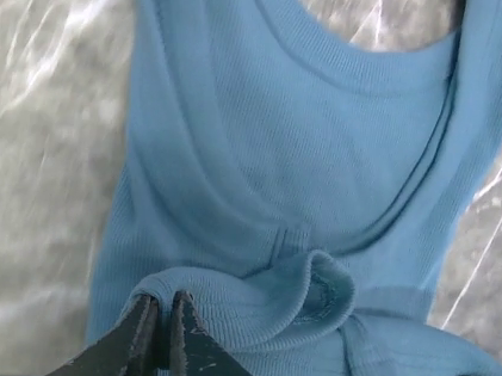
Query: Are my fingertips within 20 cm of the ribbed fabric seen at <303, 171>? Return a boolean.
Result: True
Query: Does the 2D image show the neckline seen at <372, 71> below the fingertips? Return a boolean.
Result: False.
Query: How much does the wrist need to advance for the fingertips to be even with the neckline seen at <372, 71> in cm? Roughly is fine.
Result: Roughly 12 cm.
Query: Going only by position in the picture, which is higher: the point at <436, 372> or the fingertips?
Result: The fingertips.
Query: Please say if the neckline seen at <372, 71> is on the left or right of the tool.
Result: Right.
